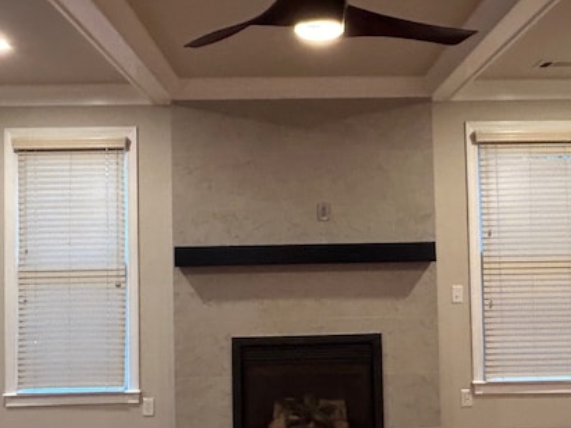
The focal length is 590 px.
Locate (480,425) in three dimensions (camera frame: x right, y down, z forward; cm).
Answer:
(136, 148, 403)

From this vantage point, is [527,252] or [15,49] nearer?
[15,49]

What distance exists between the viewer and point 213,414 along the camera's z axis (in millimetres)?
3998

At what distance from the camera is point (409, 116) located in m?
4.08

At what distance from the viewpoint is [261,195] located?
4067 mm

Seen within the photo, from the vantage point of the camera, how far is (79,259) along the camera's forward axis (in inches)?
164

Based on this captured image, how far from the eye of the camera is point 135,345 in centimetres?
410

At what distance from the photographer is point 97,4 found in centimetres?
252

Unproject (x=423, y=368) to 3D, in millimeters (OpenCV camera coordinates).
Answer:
(947, 1065, 3981)

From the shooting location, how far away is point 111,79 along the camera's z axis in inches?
156

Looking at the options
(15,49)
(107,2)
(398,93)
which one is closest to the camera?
(107,2)

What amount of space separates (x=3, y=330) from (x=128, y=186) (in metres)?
1.30

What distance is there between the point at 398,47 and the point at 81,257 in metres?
2.54

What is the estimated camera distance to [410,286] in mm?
4024

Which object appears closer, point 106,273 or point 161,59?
point 161,59

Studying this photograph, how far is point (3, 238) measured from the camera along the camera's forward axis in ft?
13.7

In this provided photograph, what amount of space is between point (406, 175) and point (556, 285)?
1318 millimetres

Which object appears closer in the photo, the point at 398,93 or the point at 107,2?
the point at 107,2

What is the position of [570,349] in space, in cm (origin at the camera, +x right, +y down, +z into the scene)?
(200, 95, 402)

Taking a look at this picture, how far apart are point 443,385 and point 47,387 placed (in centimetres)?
274

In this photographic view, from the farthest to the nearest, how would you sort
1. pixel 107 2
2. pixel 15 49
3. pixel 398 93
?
pixel 398 93 → pixel 15 49 → pixel 107 2

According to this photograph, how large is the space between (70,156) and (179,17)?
5.54ft

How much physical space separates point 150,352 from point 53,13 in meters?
2.33
